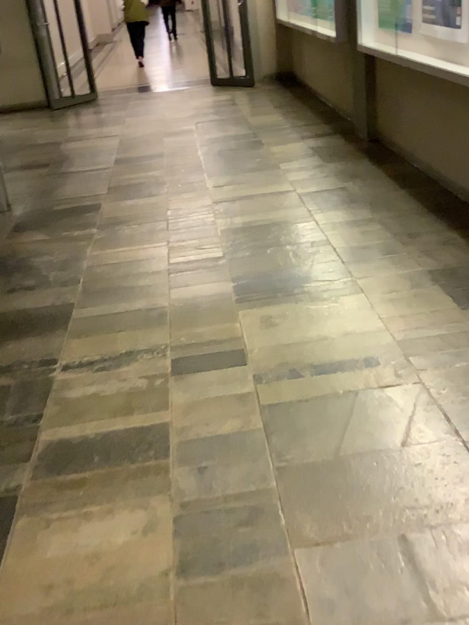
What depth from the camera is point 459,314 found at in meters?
3.01

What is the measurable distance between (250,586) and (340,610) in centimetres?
23

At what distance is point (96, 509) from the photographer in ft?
7.04

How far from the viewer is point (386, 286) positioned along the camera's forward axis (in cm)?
334

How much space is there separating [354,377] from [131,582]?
1.14 m

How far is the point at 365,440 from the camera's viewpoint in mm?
2313

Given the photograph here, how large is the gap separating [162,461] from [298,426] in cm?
45

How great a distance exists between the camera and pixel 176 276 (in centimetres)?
373

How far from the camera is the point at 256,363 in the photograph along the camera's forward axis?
2.83m

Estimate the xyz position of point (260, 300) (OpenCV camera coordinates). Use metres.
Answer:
(0.12, -0.05, 3.35)

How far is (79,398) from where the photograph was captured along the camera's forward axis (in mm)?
2740

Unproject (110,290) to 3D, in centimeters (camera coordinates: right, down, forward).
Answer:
(-61, -11, 366)

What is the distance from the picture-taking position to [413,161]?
4.88 metres

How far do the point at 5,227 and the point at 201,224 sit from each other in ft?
4.46

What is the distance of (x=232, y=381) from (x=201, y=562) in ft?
3.00

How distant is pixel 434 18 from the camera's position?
4282 millimetres

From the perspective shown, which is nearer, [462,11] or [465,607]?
[465,607]

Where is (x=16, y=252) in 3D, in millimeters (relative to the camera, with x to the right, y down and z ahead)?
(-1292, -359, 4371)

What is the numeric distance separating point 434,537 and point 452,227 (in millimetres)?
2434
